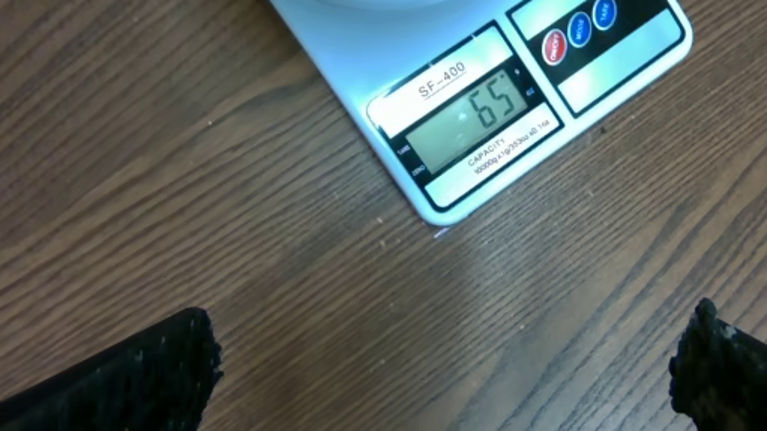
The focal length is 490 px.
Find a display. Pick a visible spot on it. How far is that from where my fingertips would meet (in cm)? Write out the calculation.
Where the fingertips would meet: at (452, 337), depth ~ 9.5 cm
Display: at (479, 111), depth ~ 21.0 cm
Forward = object depth - fingertip depth = 21.0 - 9.5 = 11.5 cm
Right of the fingertips ~ 1.1 cm
Down from the fingertips ~ -5.6 cm
Distance = sqrt(forward**2 + right**2 + down**2) = sqrt(11.5**2 + 1.1**2 + (-5.6)**2) = 12.8 cm
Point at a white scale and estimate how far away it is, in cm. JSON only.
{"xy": [476, 65], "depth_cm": 20.9}
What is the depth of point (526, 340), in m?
0.220
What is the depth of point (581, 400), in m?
0.220
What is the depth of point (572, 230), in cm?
22.7
